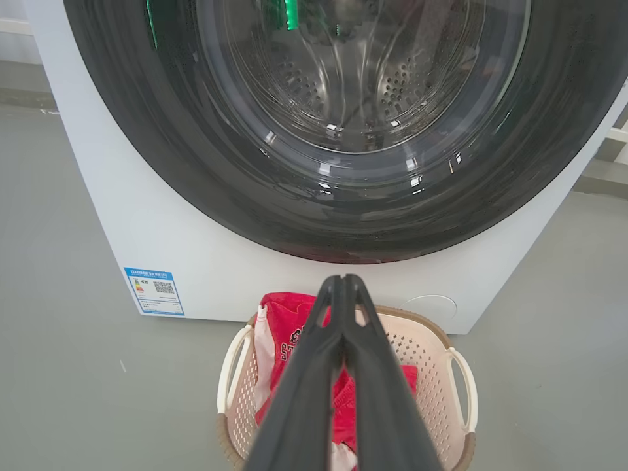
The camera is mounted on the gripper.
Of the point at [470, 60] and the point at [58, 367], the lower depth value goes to the point at [470, 60].
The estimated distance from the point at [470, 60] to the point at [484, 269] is 287 mm.
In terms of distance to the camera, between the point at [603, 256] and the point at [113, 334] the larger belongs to the point at [603, 256].
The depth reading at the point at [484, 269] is 454 mm.
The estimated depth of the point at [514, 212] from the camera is 375 mm.
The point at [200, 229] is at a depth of 445 mm.
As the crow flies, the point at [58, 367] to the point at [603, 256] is 1402 mm.
